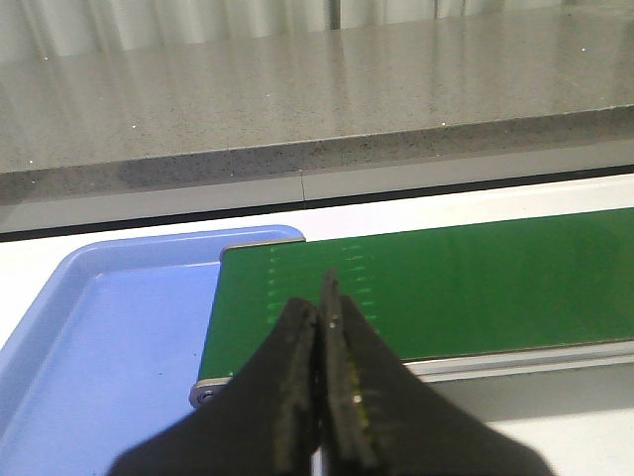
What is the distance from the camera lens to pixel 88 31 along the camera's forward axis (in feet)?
3.440

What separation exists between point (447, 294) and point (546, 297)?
0.229 ft

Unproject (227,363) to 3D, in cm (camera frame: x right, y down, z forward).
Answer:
(-6.3, 10.1, 34.0)

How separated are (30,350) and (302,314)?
42.3 centimetres

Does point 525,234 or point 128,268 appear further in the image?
point 128,268

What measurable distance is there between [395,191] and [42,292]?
0.418m

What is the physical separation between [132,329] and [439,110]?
44.6 centimetres

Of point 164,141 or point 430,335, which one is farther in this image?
point 164,141

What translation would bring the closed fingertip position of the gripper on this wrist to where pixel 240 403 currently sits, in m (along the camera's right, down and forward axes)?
(-0.010, -0.008, -0.050)

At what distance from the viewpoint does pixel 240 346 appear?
352 millimetres

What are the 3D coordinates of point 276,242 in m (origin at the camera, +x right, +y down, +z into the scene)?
(-0.038, 0.023, 0.459)

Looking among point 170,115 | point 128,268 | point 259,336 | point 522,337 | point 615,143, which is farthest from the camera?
point 170,115

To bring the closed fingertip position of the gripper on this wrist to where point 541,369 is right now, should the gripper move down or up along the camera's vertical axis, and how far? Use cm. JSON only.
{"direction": "down", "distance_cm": 6.9}

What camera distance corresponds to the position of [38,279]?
1.830 ft

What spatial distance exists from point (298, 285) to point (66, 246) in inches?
14.27

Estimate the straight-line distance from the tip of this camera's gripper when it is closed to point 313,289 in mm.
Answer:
283

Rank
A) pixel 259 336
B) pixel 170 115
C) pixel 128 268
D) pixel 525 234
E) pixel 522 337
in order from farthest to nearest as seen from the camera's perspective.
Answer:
1. pixel 170 115
2. pixel 128 268
3. pixel 525 234
4. pixel 259 336
5. pixel 522 337

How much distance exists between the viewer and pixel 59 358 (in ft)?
1.457

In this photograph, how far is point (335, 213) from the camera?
62.5 centimetres

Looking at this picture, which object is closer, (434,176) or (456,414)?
(456,414)

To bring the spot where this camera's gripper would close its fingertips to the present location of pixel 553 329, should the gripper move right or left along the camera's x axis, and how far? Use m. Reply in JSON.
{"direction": "right", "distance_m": 0.161}

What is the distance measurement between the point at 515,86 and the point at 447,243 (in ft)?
1.190

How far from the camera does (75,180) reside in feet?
1.965

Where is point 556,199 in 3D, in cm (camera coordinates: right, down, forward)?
(29.2, -2.3, 60.3)

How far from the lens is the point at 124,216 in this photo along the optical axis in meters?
0.635

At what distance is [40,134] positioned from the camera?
68.1 centimetres

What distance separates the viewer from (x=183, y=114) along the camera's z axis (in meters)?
0.706
